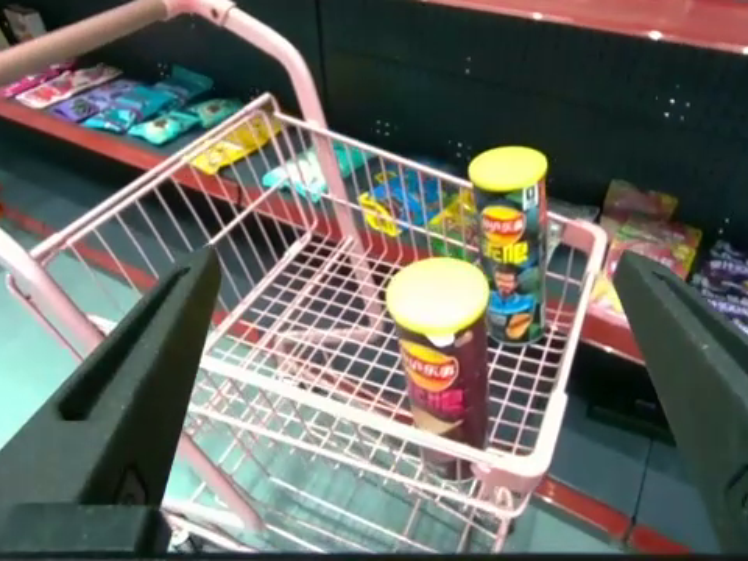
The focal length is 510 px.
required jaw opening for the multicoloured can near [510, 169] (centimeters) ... 6.2
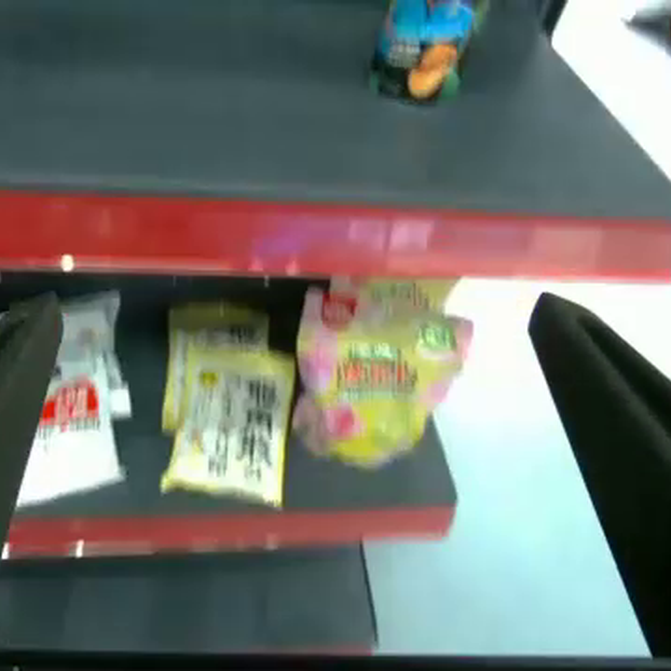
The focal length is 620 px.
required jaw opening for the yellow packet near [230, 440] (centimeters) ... 12.0
